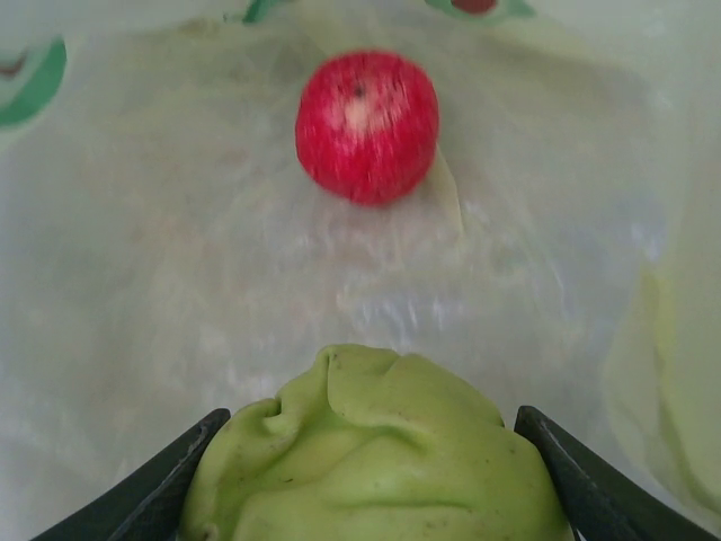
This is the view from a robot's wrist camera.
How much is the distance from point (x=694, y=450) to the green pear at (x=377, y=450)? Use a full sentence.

The vector from point (x=694, y=450) to the green pear at (x=377, y=450) has a length of 160 mm.

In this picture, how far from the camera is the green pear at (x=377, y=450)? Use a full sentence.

From where the picture was taken, the green pear at (x=377, y=450) is about 76 mm away.

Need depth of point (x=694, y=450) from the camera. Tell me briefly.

The camera depth at point (x=694, y=450) is 168 mm.

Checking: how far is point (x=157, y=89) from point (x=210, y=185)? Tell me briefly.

Point (x=157, y=89) and point (x=210, y=185) are 81 mm apart.

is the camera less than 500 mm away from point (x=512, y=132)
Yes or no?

Yes

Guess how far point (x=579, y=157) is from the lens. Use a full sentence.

In this image, the depth of point (x=579, y=157) is roughly 229 mm.

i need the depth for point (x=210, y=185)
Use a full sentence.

From the viewpoint of this photo, point (x=210, y=185) is 223 mm away.

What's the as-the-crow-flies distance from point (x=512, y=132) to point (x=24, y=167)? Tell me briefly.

Straight-line distance, point (x=512, y=132) to point (x=24, y=167): 260 mm.

